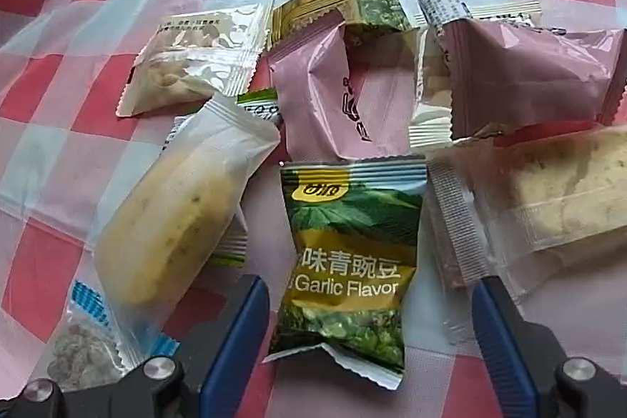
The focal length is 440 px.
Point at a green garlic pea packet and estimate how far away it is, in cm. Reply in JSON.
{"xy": [351, 263], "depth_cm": 13.1}
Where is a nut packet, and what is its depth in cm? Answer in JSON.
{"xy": [194, 63], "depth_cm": 19.3}
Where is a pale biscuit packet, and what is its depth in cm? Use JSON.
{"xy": [587, 184], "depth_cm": 13.2}
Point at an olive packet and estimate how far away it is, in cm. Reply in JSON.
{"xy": [344, 9], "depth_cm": 18.3}
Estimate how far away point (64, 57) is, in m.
0.248
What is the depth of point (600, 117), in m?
0.144
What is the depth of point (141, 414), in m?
0.060
